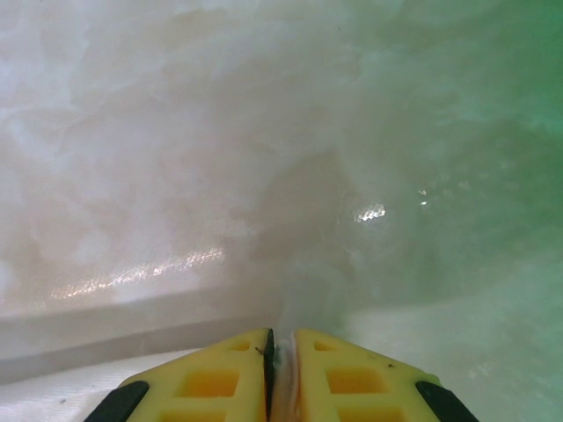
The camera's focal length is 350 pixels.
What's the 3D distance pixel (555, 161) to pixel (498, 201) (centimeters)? 1.8
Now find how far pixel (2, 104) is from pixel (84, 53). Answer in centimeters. 3.0
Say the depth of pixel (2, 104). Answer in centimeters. 10.3
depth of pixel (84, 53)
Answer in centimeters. 9.9
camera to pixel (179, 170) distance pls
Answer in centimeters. 10.2
